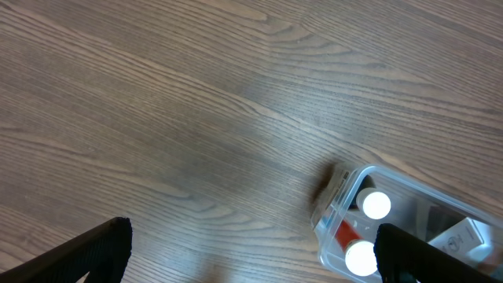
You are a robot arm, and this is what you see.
**Question:** Suppose the right side of the image were blacked out. Would the part of the container at (414, 209) be hidden?
A. no B. yes
**Answer:** B

**Question:** Would a gripper starting at the right edge of the image have more or less risk of hitting the white cap at (372, 200) than one at the left edge?
A. less B. more
**Answer:** B

**Question:** Should someone behind the camera, looking the same way, grab the container at (414, 209) with their right or left hand if they want to reach across their body?
A. right B. left
**Answer:** B

